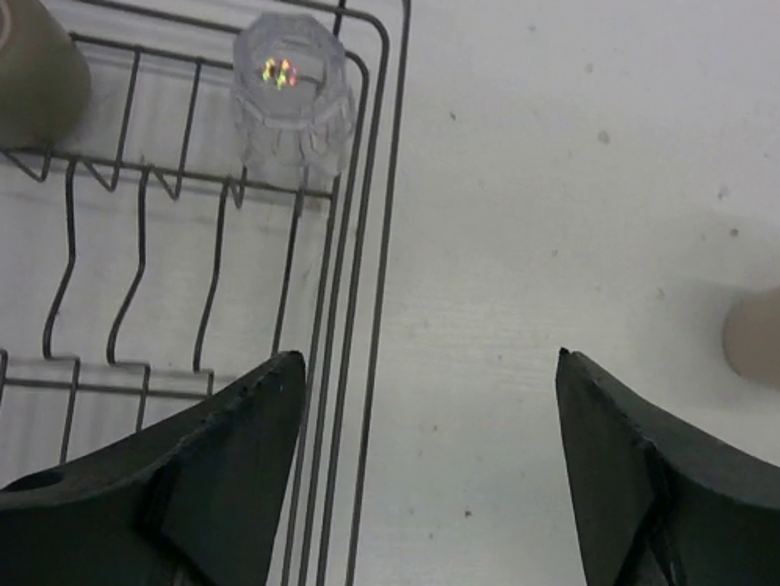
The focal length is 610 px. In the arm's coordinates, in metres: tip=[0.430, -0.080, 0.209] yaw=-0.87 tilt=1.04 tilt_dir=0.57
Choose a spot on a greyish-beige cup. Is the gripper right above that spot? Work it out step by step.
Greyish-beige cup: at (5, 55)
Where the gripper would land: (362, 406)
Error right in the image ≈ -0.151 m
Error up in the image ≈ 0.135 m
Image right, in the arm's axes = (cos(yaw), sin(yaw)) = (cos(-0.87), sin(-0.87)) = (0.645, -0.764)
Image up, in the arm's axes = (-sin(yaw), cos(yaw)) = (0.764, 0.645)
Move = error right · image right + error up · image up = -0.151 · (0.645, -0.764) + 0.135 · (0.764, 0.645) = (0.006, 0.202) m
Goal = tip + move = (0.430, -0.080) + (0.006, 0.202) = (0.436, 0.122) m
Length of the move = √(0.006² + 0.202²) = 0.202 m
Lined up (within 0.02 m)? 0.202 ≥ 0.02, so no
